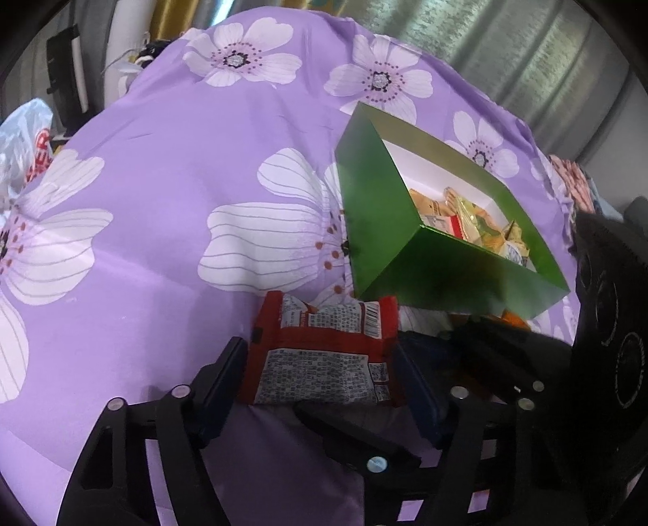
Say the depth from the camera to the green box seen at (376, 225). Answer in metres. 0.147 m.
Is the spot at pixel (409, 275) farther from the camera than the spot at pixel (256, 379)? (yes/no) Yes.
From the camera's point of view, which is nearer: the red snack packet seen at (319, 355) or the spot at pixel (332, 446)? The spot at pixel (332, 446).
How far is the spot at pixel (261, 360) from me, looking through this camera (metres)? 0.108 m.
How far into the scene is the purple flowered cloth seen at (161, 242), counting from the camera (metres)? 0.122 m.
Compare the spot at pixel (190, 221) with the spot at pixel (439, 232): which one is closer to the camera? The spot at pixel (439, 232).
